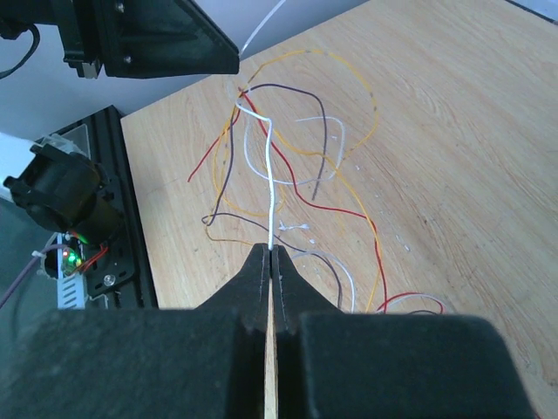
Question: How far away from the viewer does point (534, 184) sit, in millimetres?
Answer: 394 mm

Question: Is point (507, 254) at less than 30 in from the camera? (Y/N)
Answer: Y

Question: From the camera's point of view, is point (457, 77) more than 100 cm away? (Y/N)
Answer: N

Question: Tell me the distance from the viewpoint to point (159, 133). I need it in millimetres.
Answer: 609 mm

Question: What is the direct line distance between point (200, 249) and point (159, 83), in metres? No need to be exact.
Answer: 0.42 m

